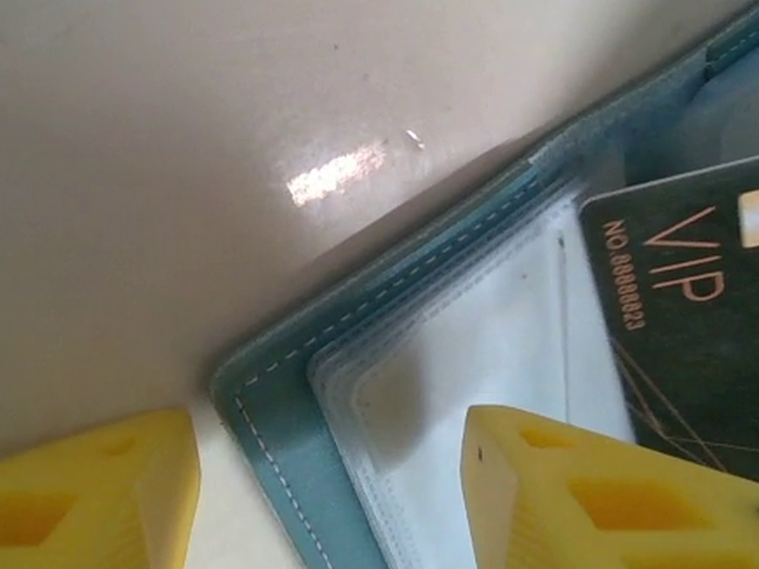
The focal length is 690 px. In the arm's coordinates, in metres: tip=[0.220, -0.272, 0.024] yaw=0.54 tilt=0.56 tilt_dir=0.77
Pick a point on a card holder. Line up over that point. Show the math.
Card holder: at (265, 395)
Spot straight below the gripper: (319, 433)
Gap right in the picture: about -0.005 m
Gap up in the picture: about 0.007 m
Picture right, in the arm's axes = (cos(yaw), sin(yaw)) = (cos(0.54), sin(0.54)) = (0.858, 0.514)
Picture up, in the arm's axes = (-sin(yaw), cos(yaw)) = (-0.514, 0.858)
Move = gap right * picture right + gap up * picture up = -0.005 * (0.858, 0.514) + 0.007 * (-0.514, 0.858) = (-0.008, 0.003) m
Target = tip + move = (0.220, -0.272) + (-0.008, 0.003) = (0.212, -0.269) m
Distance to move = sqrt((-0.008)^2 + 0.003^2) = 0.009 m
Lined up before the move (within 0.02 m)? 0.009 < 0.02, so yes
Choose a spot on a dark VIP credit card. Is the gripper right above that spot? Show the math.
Dark VIP credit card: at (733, 268)
Spot straight below the gripper: (319, 433)
Gap right in the picture: about 0.064 m
Gap up in the picture: about 0.017 m
Picture right, in the arm's axes = (cos(yaw), sin(yaw)) = (cos(0.54), sin(0.54)) = (0.858, 0.514)
Picture up, in the arm's axes = (-sin(yaw), cos(yaw)) = (-0.514, 0.858)
Move = gap right * picture right + gap up * picture up = 0.064 * (0.858, 0.514) + 0.017 * (-0.514, 0.858) = (0.046, 0.047) m
Target = tip + move = (0.220, -0.272) + (0.046, 0.047) = (0.266, -0.225) m
Distance to move = sqrt(0.046^2 + 0.047^2) = 0.066 m
Lined up (within 0.02 m)? 0.066 >= 0.02, so no
